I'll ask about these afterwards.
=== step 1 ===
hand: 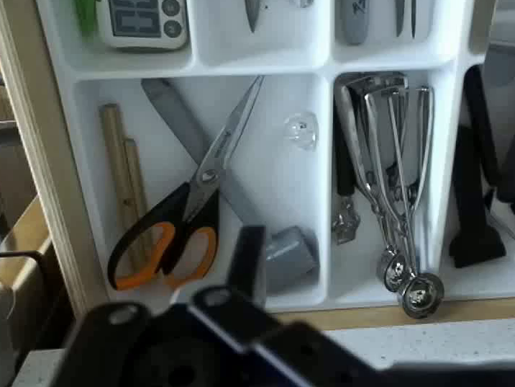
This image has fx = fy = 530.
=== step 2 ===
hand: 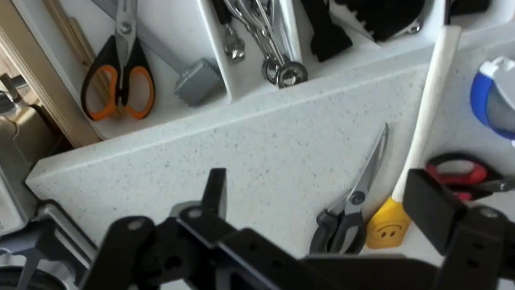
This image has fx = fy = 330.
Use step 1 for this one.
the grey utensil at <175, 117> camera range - 42.3 cm
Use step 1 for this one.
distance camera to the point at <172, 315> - 11.9 cm
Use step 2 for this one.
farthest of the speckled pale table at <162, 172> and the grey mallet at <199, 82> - the grey mallet
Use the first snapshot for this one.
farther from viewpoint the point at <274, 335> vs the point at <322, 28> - the point at <322, 28>
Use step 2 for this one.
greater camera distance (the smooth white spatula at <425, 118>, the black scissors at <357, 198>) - the black scissors
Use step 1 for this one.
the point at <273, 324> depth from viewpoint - 10.1 cm
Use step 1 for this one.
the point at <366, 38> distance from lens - 39.0 cm
